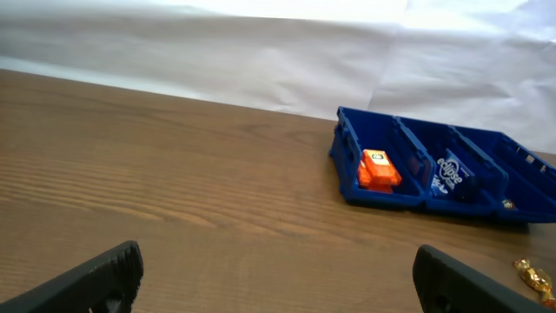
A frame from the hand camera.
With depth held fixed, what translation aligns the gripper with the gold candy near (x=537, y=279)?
11.3 in right, 7.4 in down.
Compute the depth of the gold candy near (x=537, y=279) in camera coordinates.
Roughly 12.3 in.
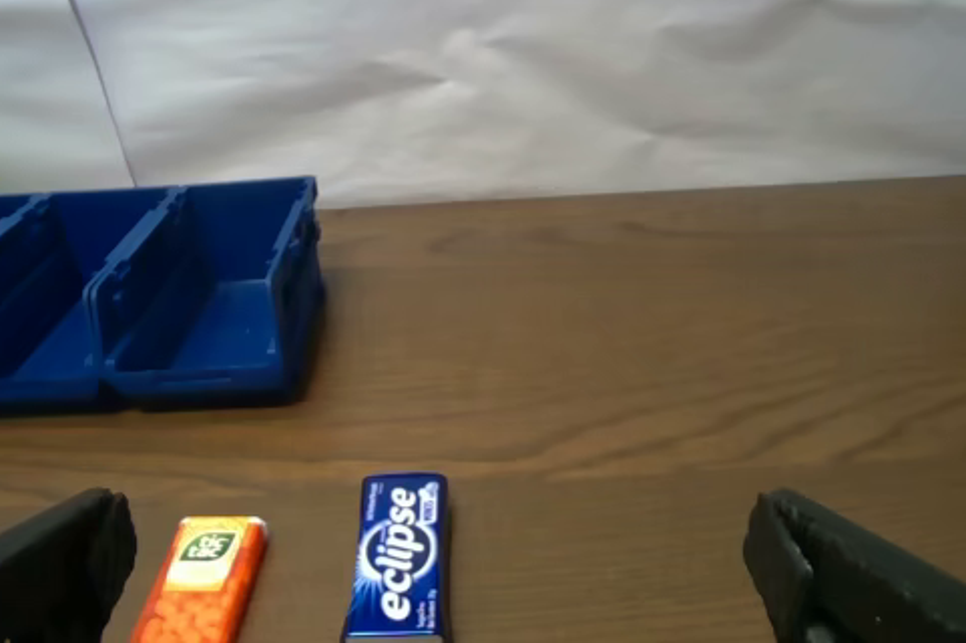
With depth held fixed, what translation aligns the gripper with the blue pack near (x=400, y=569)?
0.8 in left, 5.8 in down.
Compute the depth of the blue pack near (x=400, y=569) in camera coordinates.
Roughly 10.2 in.
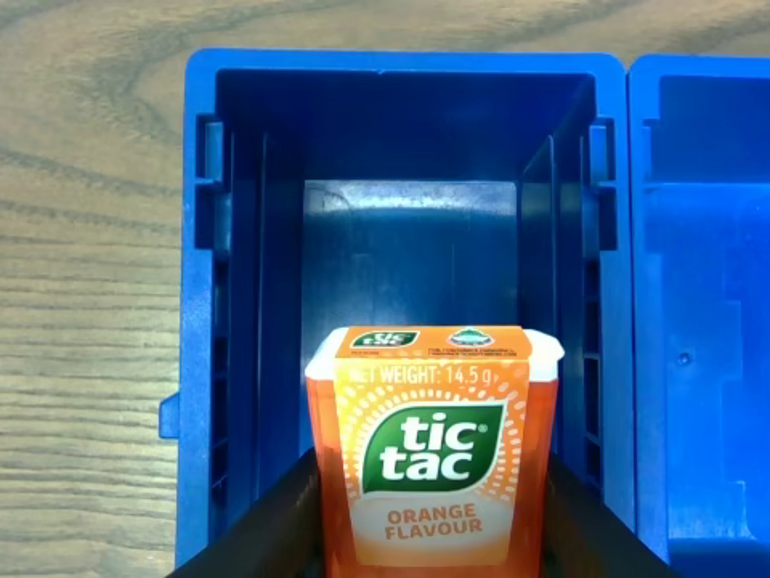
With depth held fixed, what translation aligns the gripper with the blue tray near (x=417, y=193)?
0.4 in left, 0.8 in up.
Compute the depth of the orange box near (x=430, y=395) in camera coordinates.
Roughly 2.9 in.
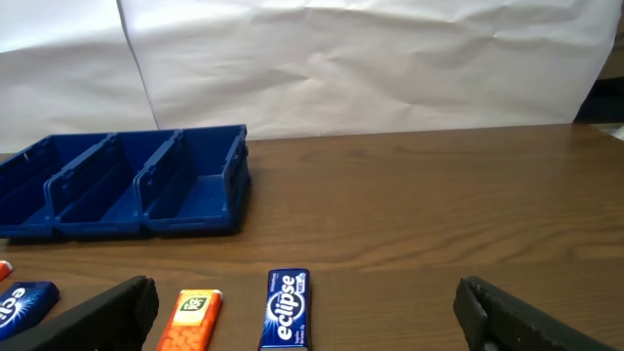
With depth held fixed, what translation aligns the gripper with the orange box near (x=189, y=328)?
3.9 in left, 6.1 in down.
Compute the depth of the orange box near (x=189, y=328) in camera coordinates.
Roughly 10.2 in.
